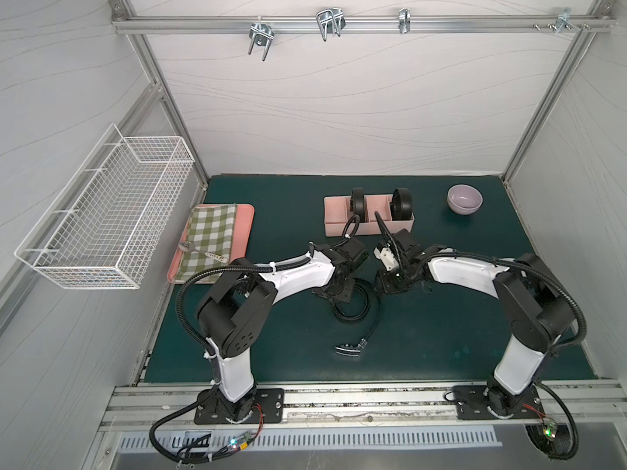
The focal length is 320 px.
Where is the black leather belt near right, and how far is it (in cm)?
(357, 204), 98.5 cm
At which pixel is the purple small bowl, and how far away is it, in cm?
(462, 199), 113.8 cm
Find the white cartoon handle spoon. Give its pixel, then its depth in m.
(186, 246), 1.001 m
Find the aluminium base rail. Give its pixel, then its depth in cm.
(141, 405), 76.1 cm
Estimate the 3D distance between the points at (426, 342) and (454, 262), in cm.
32.8
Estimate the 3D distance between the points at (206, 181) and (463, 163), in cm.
99.9
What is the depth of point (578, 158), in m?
0.909
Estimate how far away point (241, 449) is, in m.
0.691
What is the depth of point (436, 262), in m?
0.662
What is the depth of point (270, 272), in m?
0.533
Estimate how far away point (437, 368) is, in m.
0.811
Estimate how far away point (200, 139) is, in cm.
112.2
